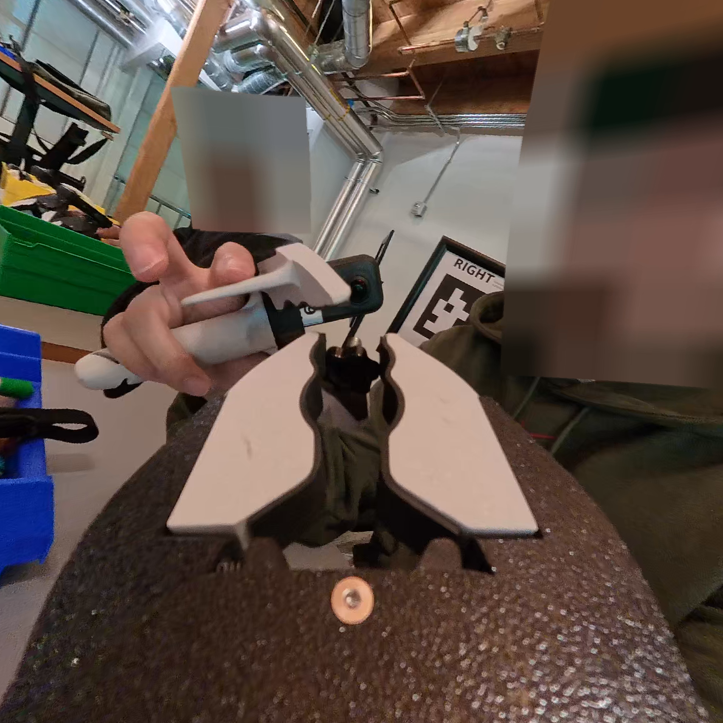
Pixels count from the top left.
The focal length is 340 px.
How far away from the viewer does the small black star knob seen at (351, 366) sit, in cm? Approximately 12.9 centimeters.
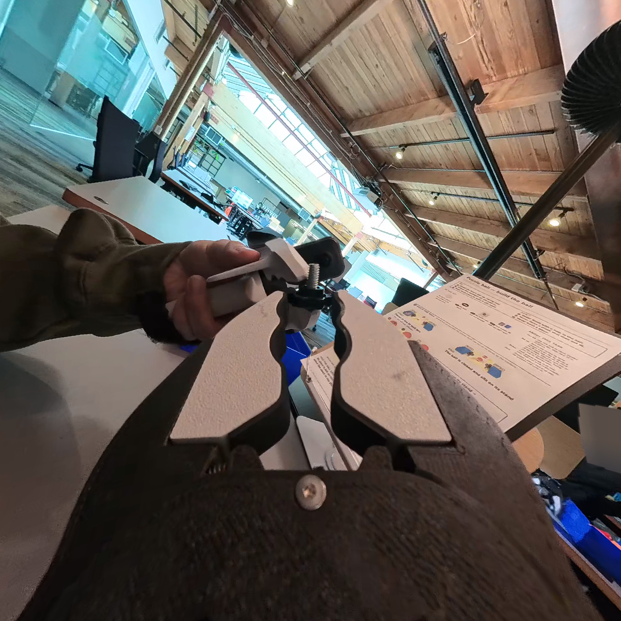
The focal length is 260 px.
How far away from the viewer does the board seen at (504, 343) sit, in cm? Approximately 43.2 centimeters.
